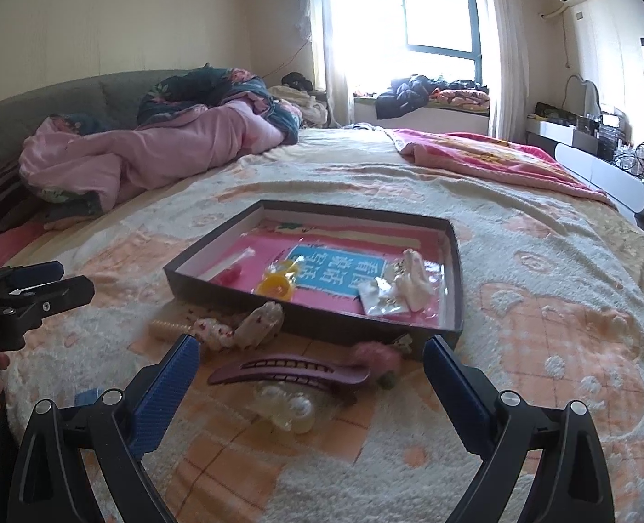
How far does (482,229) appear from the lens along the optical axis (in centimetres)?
42.2

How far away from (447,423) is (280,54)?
320.8 cm

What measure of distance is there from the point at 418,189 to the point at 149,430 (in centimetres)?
62.6

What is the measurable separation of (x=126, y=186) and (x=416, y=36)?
3.408 m

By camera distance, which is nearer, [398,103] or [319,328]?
[319,328]

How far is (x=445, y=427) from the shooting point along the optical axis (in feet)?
0.515

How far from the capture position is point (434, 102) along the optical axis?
7.599 ft

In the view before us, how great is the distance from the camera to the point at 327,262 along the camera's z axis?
1.129ft

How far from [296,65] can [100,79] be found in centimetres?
200.1

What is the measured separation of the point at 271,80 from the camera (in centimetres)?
252.0

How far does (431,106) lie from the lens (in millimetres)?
2333

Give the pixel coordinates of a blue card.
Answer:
[86, 397]

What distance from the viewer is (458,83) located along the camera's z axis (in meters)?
2.268

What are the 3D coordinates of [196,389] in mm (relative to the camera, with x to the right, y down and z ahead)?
(-97, 101, 189)

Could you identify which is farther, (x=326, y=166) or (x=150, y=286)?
(x=326, y=166)

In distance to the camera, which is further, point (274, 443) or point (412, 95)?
point (412, 95)

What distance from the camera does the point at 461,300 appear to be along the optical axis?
8.81 inches

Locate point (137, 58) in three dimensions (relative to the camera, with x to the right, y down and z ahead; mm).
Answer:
(-1231, -1381, 1219)
